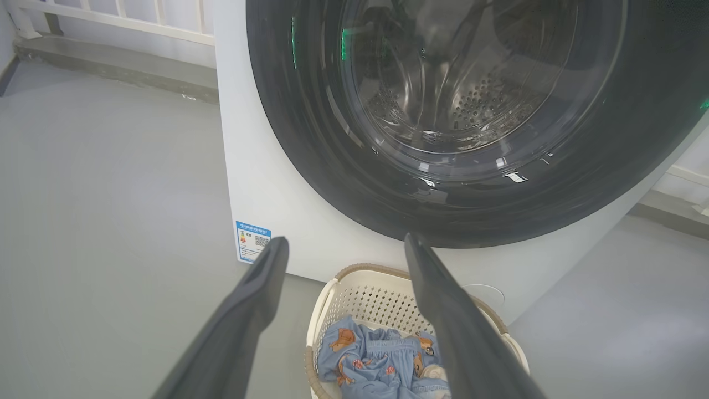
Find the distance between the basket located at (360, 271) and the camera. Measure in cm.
47.7 cm, roughly.
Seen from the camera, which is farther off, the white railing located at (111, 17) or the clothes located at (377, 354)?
The white railing is the farther one.
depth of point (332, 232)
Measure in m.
0.479 m.
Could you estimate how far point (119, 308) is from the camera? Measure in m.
It's 0.469 m away.
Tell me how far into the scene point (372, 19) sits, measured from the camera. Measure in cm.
The depth is 30.9 cm.
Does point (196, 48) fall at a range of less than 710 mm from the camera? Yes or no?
No
